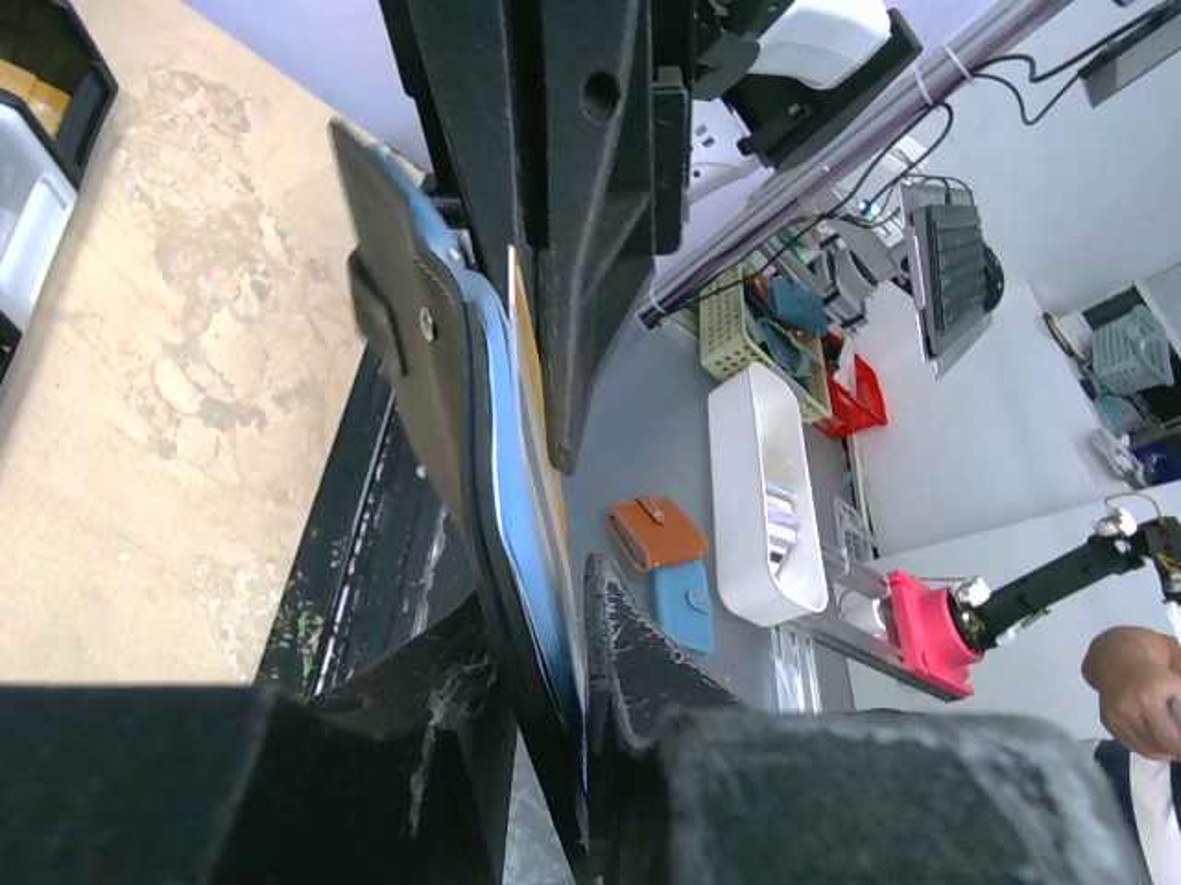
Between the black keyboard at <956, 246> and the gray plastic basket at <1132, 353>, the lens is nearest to the black keyboard.
